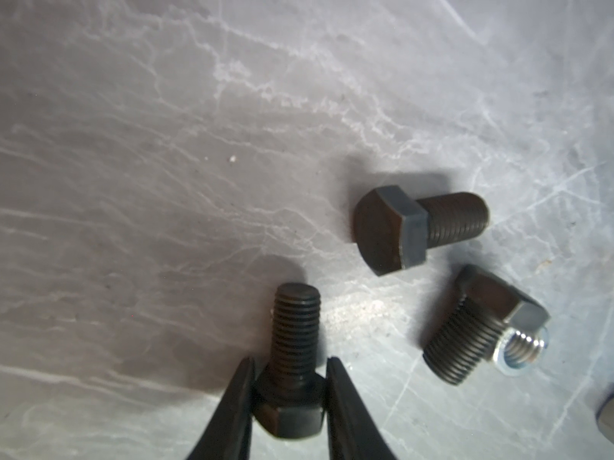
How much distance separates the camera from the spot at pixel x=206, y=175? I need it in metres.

0.079 m

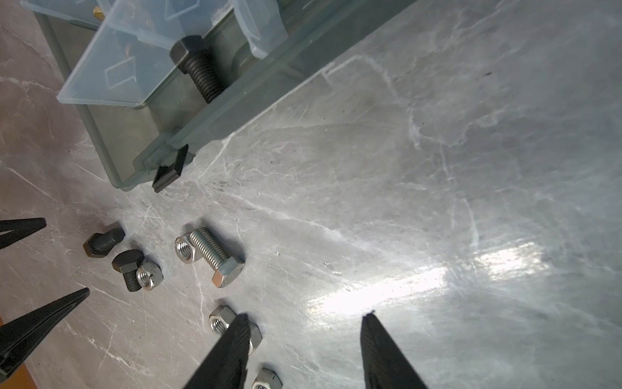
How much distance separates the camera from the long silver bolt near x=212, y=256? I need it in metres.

0.198 m

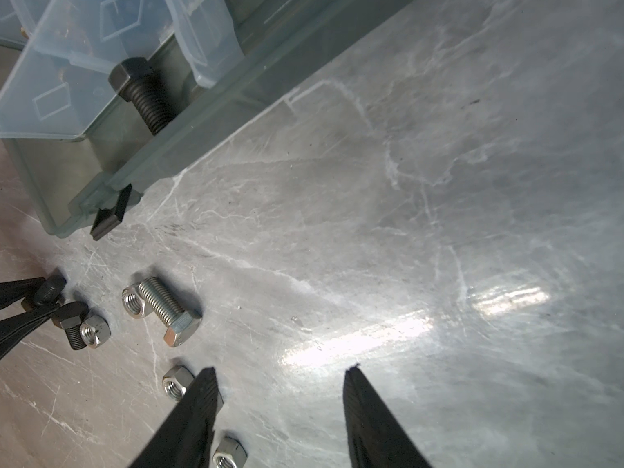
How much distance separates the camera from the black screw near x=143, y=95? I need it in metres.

0.146 m

